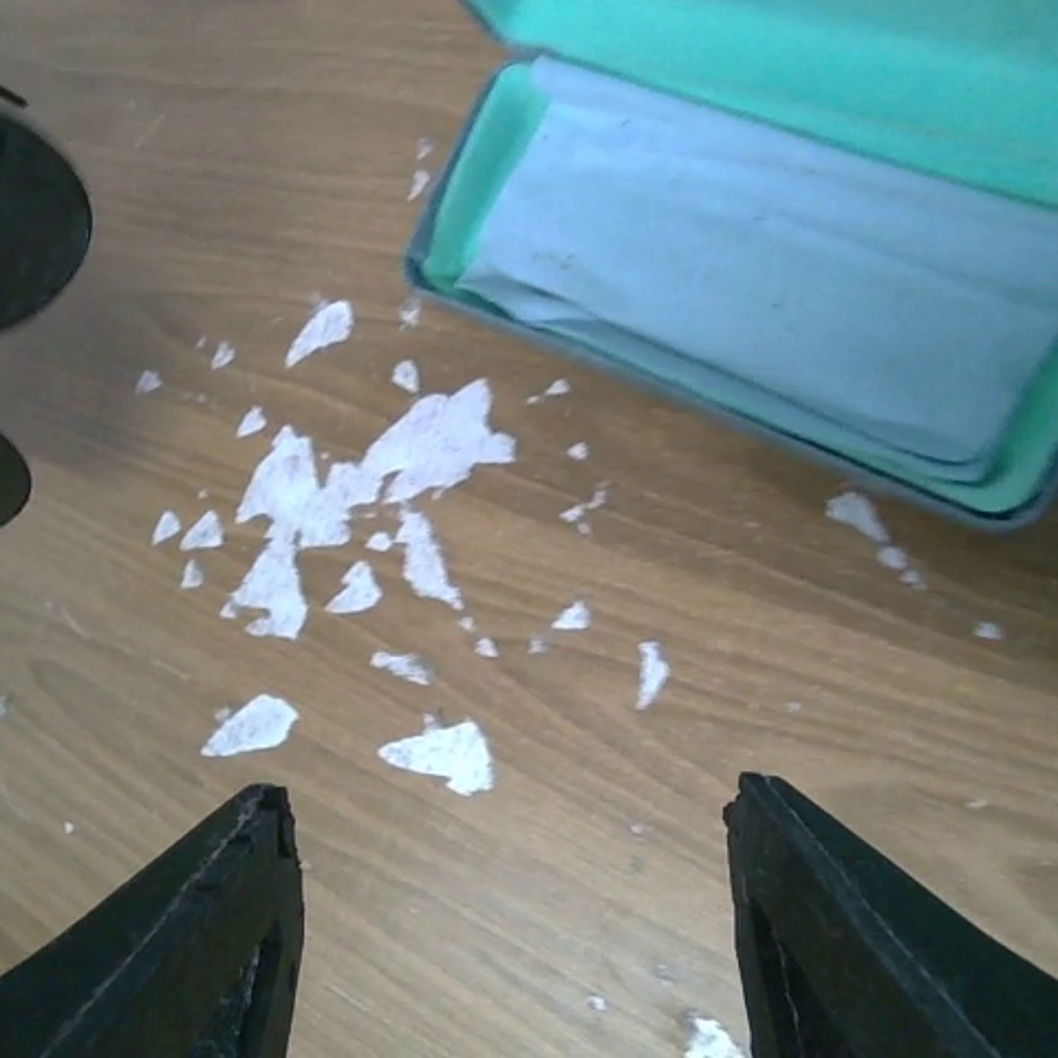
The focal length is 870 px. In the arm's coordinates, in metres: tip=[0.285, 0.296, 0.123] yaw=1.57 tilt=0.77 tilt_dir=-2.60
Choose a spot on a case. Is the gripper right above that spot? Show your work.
Case: at (1039, 131)
Where the gripper would land: (734, 755)
Offset right in the picture ≈ 0.068 m
Offset up in the picture ≈ 0.115 m
Picture right, in the arm's axes = (cos(yaw), sin(yaw)) = (cos(1.57), sin(1.57)) = (0.001, 1.000)
Picture up, in the arm's axes = (-sin(yaw), cos(yaw)) = (-1.000, 0.001)
Move = offset right · picture right + offset up · picture up = 0.068 · (0.001, 1.000) + 0.115 · (-1.000, 0.001) = (-0.115, 0.068) m
New position = tip + move = (0.285, 0.296) + (-0.115, 0.068) = (0.170, 0.364) m
Distance to move = √((-0.115)² + 0.068²) = 0.134 m
Lined up (within 0.02 m)? 0.134 ≥ 0.02, so no
